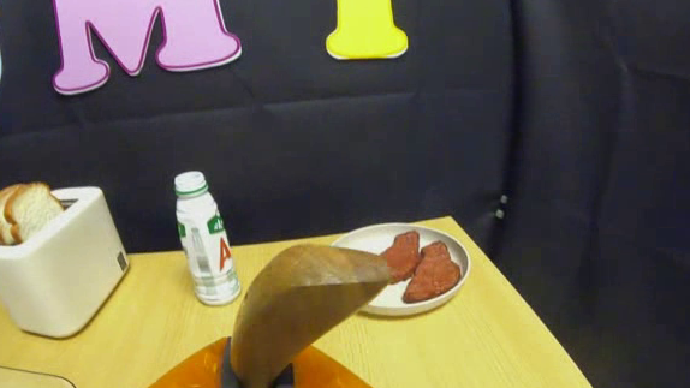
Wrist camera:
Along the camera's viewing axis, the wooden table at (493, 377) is 33.3 cm out.
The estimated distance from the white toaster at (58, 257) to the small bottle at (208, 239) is 19.7 cm.
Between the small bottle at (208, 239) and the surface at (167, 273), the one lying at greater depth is the surface at (167, 273).
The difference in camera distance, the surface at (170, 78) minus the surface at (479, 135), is -20.4 cm.
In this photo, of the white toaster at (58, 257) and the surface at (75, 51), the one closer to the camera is the white toaster at (58, 257).
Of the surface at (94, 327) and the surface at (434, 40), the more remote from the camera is the surface at (434, 40).
